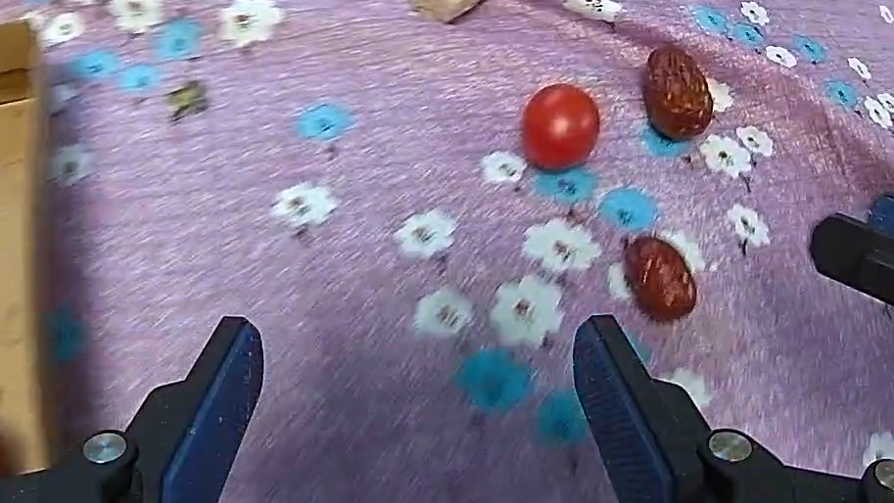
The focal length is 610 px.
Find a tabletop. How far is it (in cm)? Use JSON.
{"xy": [350, 273], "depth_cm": 19.6}
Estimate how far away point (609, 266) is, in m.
0.205
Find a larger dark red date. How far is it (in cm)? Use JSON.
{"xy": [678, 92], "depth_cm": 23.0}
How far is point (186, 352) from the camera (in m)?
0.175
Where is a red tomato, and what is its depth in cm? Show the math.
Location: (560, 126)
Opposite edges: (561, 83), (561, 169)
Apparent size = 169 - 83 = 86 px
Real size: about 3.2 cm
Distance from the camera = focal length * real size / apparent size = 610 * 3.2 / 86 = 22.7 cm
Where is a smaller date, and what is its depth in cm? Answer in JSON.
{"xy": [660, 278], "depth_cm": 18.7}
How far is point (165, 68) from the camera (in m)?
0.244
